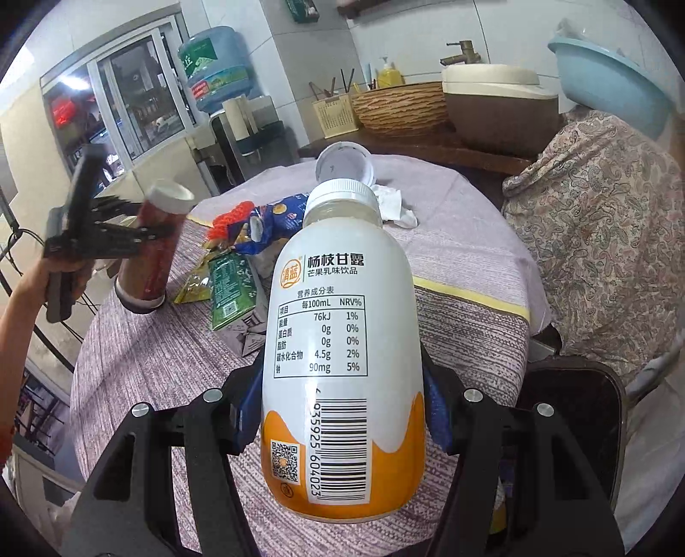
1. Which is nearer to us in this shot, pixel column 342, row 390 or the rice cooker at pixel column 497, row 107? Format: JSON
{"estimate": "pixel column 342, row 390"}
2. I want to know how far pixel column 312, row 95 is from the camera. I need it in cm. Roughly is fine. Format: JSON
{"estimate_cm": 86}
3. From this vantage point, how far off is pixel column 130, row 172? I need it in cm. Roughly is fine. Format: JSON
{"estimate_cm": 87}
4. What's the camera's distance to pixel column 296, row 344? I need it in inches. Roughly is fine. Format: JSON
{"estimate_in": 3}
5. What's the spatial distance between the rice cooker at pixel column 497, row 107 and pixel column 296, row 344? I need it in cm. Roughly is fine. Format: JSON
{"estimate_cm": 53}
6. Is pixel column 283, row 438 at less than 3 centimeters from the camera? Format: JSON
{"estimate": false}
